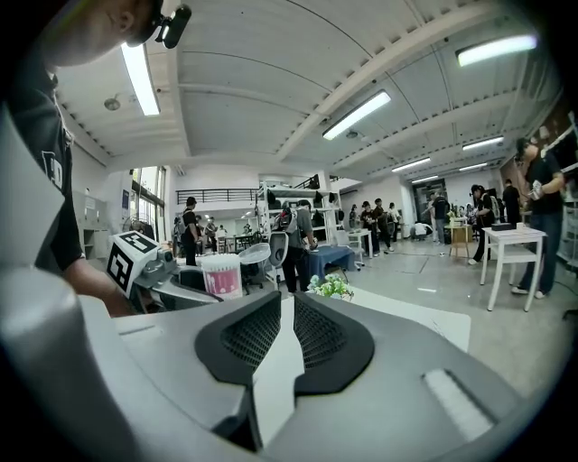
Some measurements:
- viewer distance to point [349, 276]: 2.4 meters.
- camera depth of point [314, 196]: 3.1 meters.
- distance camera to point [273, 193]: 2.6 meters.
